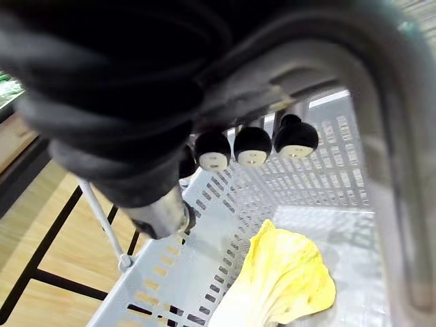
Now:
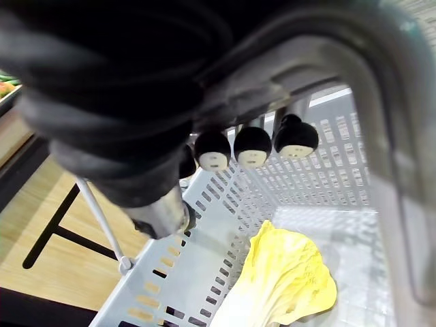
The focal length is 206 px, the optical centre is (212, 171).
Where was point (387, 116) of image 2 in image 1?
on the gripper
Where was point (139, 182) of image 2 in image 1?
on the gripper
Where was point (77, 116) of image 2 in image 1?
on the gripper
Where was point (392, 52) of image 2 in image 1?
on the gripper
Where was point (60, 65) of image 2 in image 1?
on the gripper
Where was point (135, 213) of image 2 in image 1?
on the gripper
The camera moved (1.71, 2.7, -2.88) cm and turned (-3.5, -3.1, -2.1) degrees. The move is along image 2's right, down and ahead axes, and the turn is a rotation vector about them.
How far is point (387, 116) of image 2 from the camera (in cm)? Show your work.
Match in image 1: it moves with the camera, so can't triangulate
Depth by eye ≈ 5.0 cm
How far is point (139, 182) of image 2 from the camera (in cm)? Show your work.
Match in image 1: it moves with the camera, so can't triangulate
Depth by eye ≈ 6.3 cm
